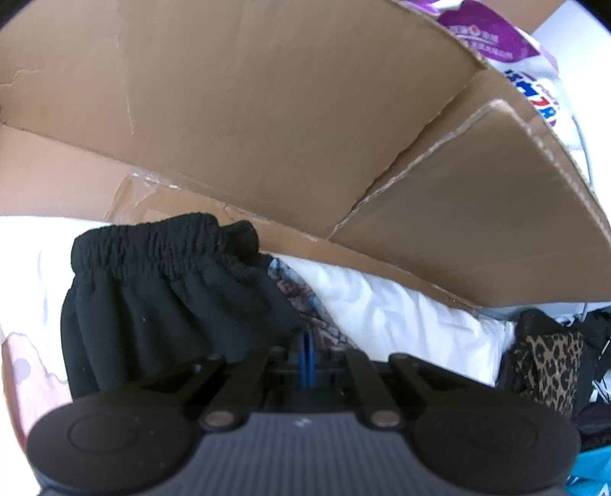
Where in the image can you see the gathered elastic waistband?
(165, 244)

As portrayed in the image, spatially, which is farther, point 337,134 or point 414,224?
point 414,224

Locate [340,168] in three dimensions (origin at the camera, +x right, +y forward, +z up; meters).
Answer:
(0.024, 0.185, 0.066)

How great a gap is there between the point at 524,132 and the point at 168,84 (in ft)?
0.68

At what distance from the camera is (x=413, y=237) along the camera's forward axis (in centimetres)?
21.1

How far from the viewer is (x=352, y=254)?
270 millimetres

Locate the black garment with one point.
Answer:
(172,301)

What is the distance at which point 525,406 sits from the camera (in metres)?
0.05

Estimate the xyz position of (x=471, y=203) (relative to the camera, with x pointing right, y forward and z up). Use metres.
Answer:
(0.102, 0.148, 0.037)

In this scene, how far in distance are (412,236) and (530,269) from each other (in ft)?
0.36

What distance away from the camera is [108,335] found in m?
0.13

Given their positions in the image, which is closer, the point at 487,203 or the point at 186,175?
the point at 487,203

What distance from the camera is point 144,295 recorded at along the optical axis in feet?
0.50

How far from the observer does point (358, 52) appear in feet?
0.35

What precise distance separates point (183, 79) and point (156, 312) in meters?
0.15

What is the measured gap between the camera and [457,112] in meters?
0.12

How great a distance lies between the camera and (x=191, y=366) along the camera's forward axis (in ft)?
0.27

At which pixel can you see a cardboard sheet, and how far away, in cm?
(267, 114), 15.8 cm

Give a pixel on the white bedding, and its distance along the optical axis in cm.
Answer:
(401, 320), 23.9 cm

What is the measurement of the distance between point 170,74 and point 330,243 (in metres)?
0.20
